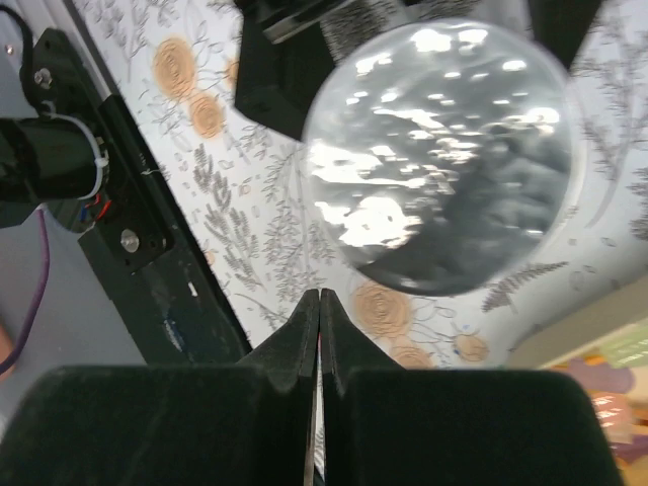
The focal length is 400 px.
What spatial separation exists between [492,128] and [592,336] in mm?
114

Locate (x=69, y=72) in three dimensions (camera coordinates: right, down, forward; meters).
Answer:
(-0.201, -0.138, 0.310)

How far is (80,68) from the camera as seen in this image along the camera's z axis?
31.0cm

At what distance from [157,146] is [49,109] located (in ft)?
0.358

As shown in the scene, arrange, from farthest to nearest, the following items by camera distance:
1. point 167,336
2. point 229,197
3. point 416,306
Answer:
1. point 167,336
2. point 229,197
3. point 416,306

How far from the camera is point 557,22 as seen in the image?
0.400ft

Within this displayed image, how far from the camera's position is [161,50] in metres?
0.275

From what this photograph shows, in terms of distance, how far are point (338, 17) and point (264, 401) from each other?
0.228 m

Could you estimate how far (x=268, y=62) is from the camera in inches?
5.87

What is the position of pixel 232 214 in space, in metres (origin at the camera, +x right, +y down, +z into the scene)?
(-0.066, -0.024, 0.284)

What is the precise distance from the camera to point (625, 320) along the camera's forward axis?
16.0 cm

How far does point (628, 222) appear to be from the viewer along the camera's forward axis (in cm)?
18.4

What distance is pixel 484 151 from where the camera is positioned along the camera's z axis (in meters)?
0.111

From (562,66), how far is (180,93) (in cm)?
23.6

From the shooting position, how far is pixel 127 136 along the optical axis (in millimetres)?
312

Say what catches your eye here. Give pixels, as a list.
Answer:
- clear round jar (446, 152)

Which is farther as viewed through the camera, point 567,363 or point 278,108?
point 567,363

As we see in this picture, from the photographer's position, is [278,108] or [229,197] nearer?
[278,108]
